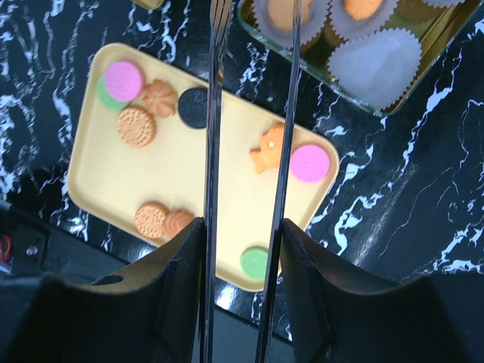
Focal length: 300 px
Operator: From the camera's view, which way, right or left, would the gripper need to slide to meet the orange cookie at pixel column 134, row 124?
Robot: Left
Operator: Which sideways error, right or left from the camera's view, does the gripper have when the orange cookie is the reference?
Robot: Right
